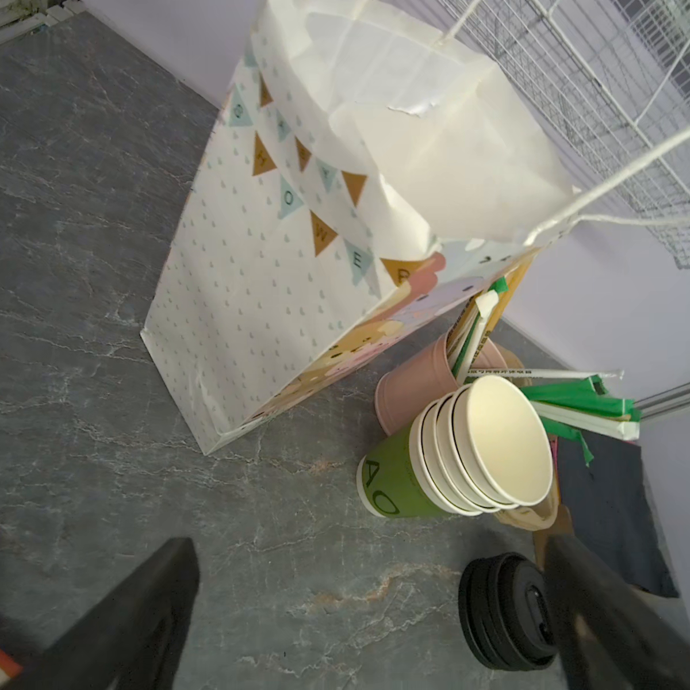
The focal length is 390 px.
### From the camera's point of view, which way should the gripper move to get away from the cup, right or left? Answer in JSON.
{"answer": "left"}

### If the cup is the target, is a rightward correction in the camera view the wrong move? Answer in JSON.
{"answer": "no"}

